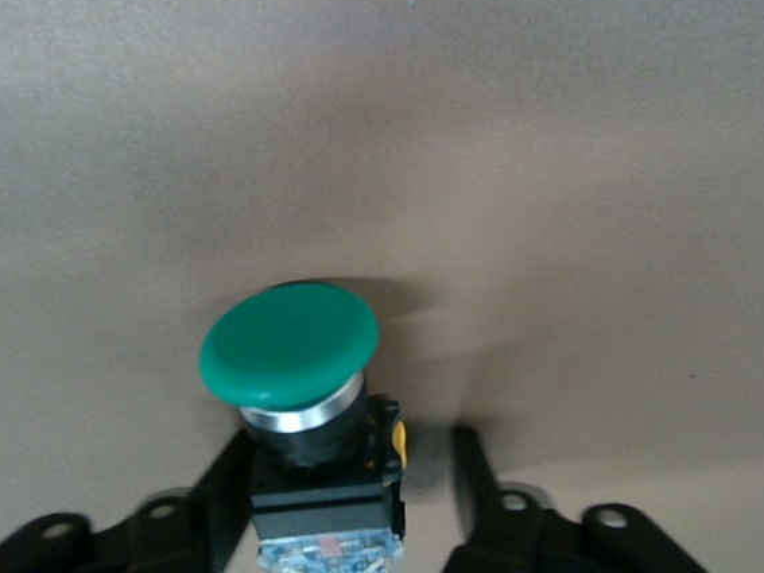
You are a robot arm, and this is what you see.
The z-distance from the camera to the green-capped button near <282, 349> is 11.0cm.
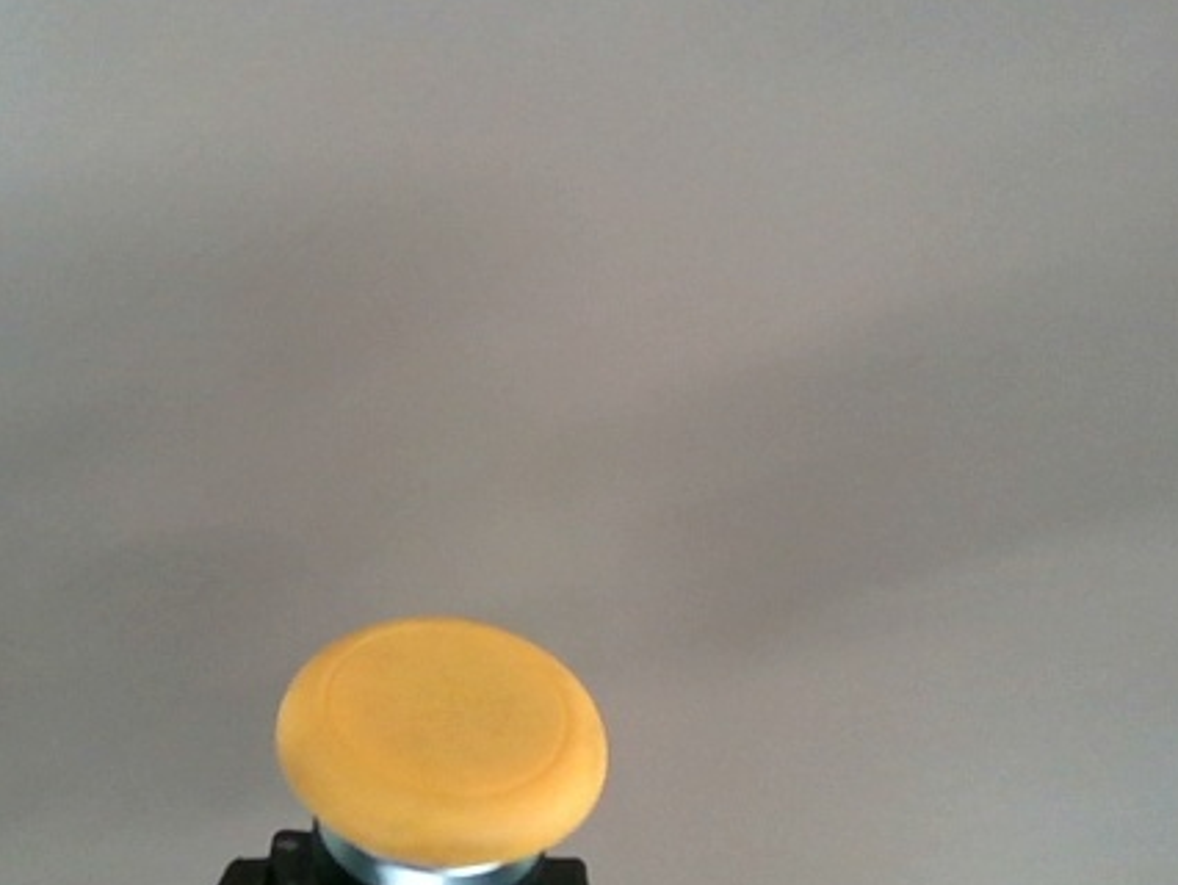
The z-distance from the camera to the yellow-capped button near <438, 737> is 12.3cm.
